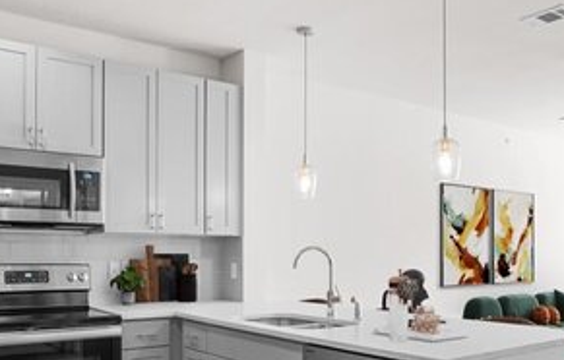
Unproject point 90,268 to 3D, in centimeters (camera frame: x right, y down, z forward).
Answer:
(-121, 58, 425)

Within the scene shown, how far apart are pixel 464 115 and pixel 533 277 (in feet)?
7.06

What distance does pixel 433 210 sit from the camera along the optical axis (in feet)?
20.4

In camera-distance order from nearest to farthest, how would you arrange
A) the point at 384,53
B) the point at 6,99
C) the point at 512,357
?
the point at 512,357 → the point at 6,99 → the point at 384,53

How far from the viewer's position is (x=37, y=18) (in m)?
4.28

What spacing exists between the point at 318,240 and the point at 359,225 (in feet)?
1.61

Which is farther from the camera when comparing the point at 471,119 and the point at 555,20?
the point at 471,119

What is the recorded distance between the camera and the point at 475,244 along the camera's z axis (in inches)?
259

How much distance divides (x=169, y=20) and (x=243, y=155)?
3.28ft

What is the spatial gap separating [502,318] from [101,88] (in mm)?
4190

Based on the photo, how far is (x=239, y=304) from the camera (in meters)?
4.24

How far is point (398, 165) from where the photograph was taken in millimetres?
5973

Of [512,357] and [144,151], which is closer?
[512,357]

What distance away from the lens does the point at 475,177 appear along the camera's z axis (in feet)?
21.9

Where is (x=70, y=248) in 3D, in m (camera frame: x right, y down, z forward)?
(-1.31, 0.45, 4.21)

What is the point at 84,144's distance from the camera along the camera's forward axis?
4040mm

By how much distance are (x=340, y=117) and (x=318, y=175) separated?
56 centimetres

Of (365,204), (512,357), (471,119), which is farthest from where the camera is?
(471,119)

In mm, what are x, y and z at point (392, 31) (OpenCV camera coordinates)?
(723, -943, 4248)

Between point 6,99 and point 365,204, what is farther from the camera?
point 365,204

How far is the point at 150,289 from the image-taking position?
443cm

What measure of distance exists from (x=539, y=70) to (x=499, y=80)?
1.21 feet

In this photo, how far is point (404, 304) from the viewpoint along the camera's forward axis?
2663mm
